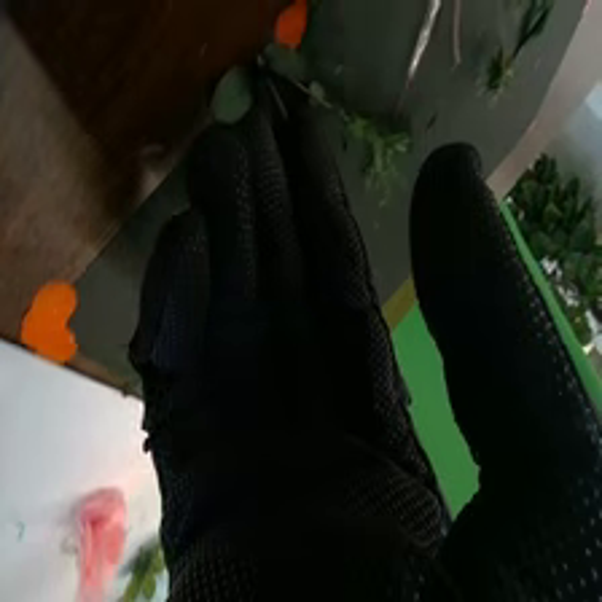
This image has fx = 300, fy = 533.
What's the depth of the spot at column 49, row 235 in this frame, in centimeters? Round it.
10 cm.
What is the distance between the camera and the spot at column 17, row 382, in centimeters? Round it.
12 cm.
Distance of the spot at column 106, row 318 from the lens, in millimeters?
129 mm.
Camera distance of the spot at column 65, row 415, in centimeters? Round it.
14 cm.
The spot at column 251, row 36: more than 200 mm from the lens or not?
No.
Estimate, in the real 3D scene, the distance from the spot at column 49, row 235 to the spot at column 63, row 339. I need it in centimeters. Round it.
3 cm.
